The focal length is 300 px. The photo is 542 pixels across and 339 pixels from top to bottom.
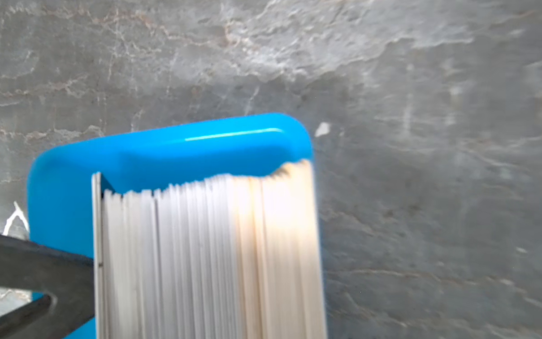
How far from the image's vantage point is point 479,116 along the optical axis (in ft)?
0.388

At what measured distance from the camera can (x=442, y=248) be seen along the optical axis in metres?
0.113

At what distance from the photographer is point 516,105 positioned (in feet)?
0.384

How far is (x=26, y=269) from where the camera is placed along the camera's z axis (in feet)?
0.245

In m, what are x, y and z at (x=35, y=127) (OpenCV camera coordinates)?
(-0.120, -0.019, 0.151)

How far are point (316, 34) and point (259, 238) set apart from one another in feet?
0.304

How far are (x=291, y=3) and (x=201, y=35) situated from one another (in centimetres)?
4.1

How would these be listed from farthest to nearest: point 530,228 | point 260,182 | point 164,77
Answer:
1. point 164,77
2. point 530,228
3. point 260,182

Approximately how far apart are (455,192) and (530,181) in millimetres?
24

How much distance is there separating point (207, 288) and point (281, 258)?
0.020 metres

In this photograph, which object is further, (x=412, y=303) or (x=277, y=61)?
(x=277, y=61)

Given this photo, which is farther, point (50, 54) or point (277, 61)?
point (50, 54)

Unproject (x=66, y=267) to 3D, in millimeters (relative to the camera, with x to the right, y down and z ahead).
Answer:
(-59, 26, 81)

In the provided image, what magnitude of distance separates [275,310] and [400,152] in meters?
0.080

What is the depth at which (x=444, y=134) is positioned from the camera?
0.391ft

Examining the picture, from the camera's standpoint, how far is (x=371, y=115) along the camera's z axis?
0.125 metres

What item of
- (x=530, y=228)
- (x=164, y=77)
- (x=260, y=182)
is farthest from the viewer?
(x=164, y=77)

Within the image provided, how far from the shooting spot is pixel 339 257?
118 millimetres

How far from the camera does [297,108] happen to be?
13.0 cm

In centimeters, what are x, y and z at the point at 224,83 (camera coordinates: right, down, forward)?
(-2.1, -3.5, 13.7)

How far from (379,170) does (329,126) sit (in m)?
0.026

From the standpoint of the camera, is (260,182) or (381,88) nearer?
(260,182)

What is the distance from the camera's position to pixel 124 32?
5.91 inches
